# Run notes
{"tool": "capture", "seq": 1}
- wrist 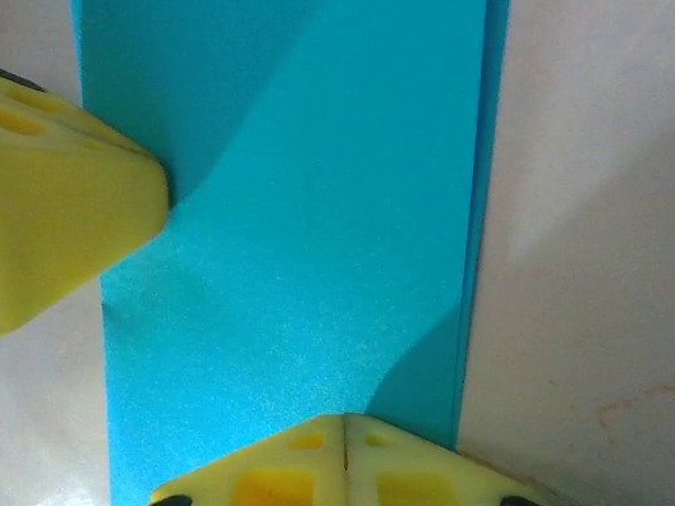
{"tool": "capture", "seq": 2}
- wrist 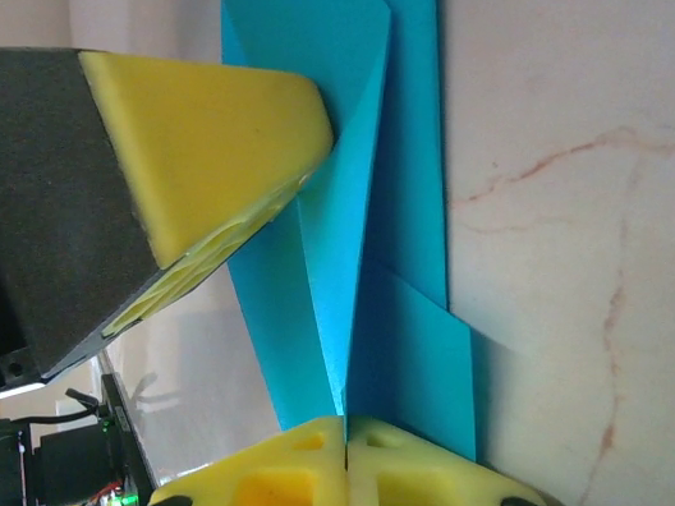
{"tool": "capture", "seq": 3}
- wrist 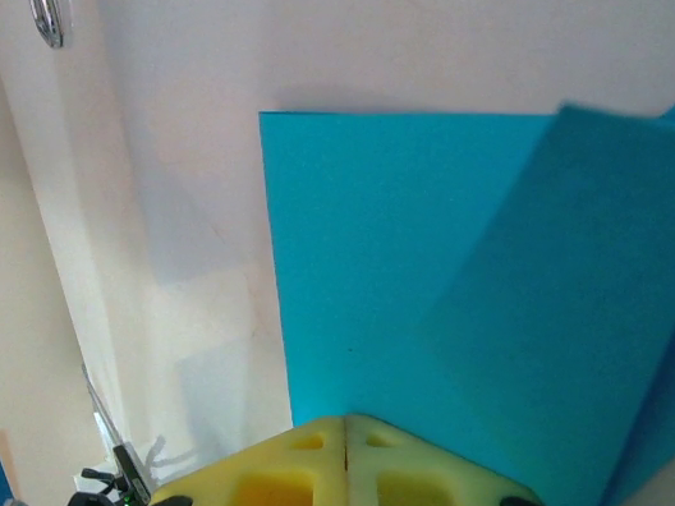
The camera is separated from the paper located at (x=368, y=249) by 7.8 centimetres.
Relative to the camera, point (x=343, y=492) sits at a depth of 6.4 centimetres.
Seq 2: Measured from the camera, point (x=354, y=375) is 9.5 centimetres away.
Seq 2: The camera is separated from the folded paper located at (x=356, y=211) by 8.8 centimetres.
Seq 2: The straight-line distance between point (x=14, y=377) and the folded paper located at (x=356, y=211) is 7.4 centimetres.
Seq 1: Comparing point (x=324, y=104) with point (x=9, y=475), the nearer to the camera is point (x=324, y=104).
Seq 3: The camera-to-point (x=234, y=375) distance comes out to 15.4 centimetres.
